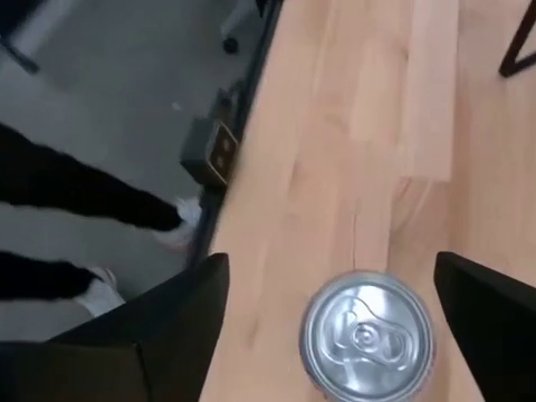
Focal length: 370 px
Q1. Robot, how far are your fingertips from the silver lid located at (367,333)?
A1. roughly 6.3cm

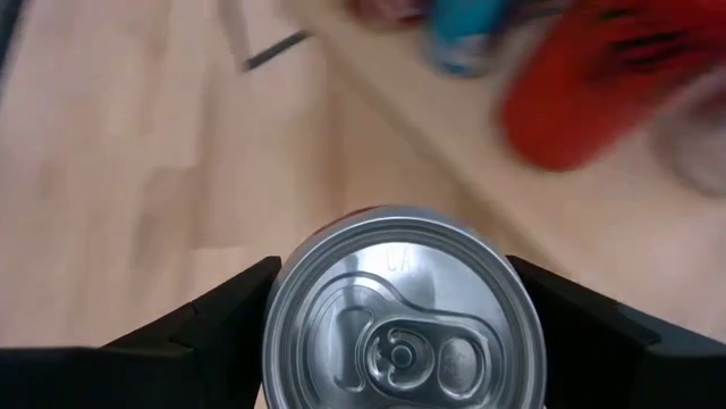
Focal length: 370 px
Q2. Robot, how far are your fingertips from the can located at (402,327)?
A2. roughly 3.3cm

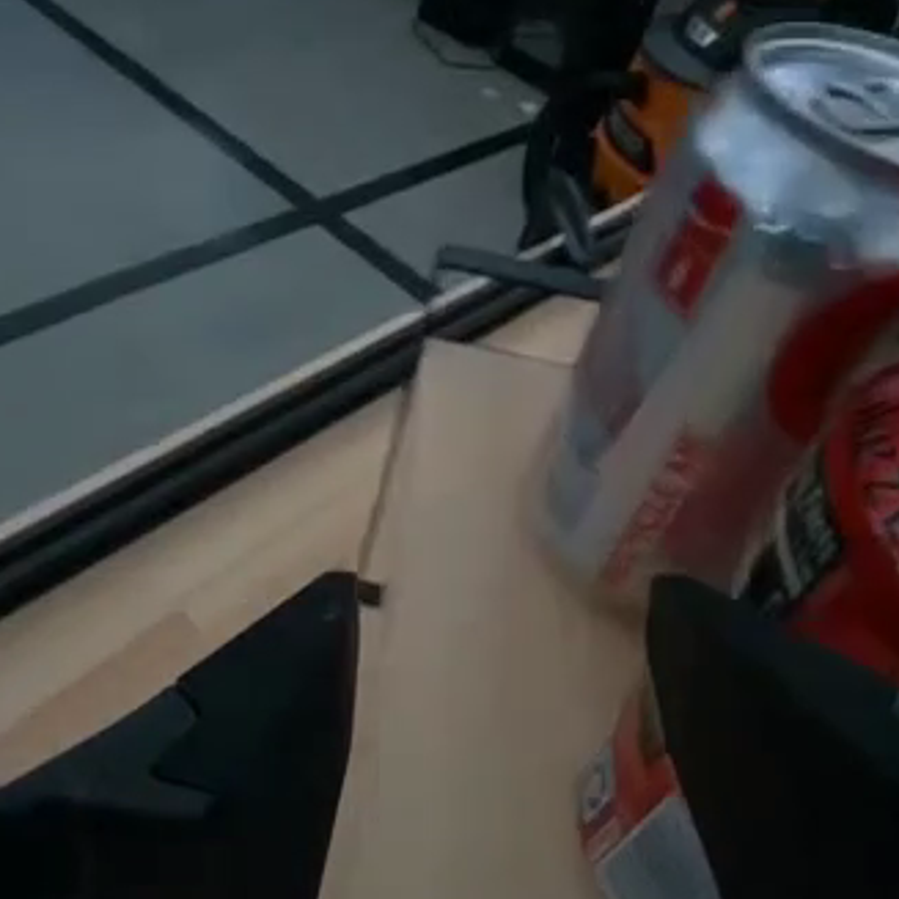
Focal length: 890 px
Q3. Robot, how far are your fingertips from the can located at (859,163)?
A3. roughly 9.0cm

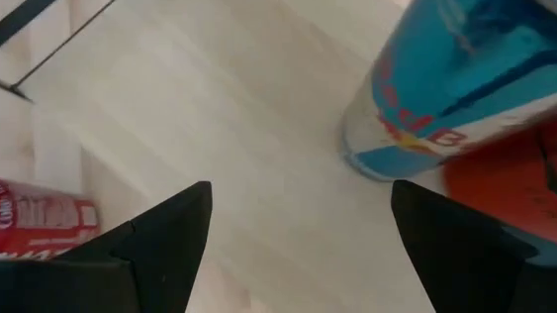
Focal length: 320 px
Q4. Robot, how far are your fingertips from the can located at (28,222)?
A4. roughly 21.1cm

